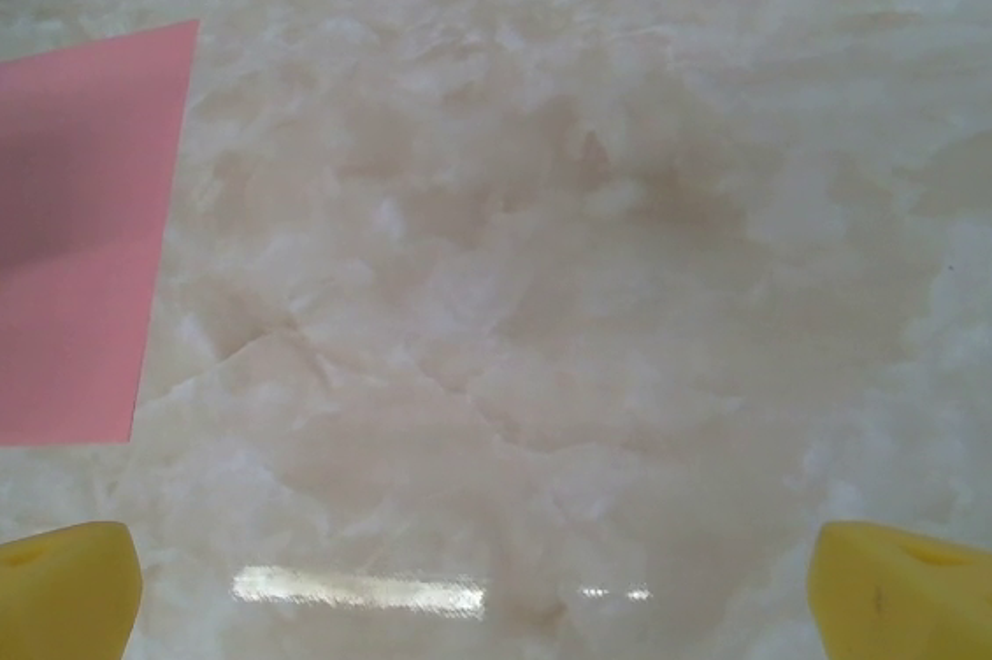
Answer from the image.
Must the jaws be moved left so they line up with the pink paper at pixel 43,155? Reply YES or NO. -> YES
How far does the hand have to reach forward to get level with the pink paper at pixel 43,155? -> Estimated 22.7 centimeters.
